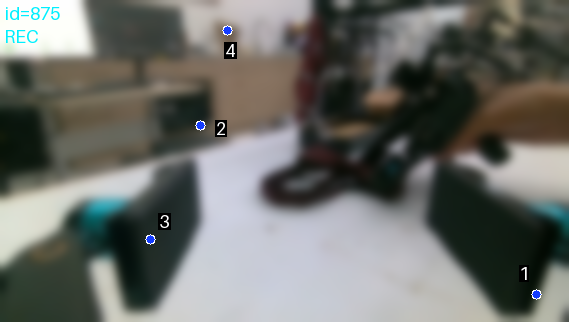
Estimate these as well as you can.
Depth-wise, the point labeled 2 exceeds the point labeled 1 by 9.4 feet.
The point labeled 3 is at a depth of 0.2 feet.
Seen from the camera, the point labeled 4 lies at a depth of 9.9 feet.
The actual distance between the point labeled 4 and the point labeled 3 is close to 10.9 feet.
